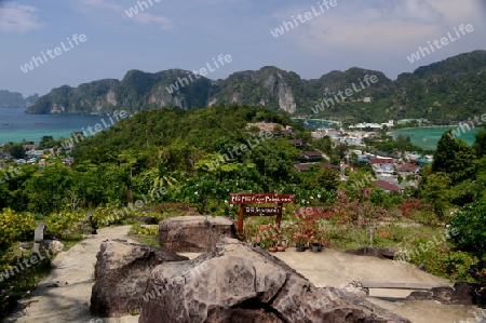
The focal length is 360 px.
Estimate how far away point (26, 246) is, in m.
8.102
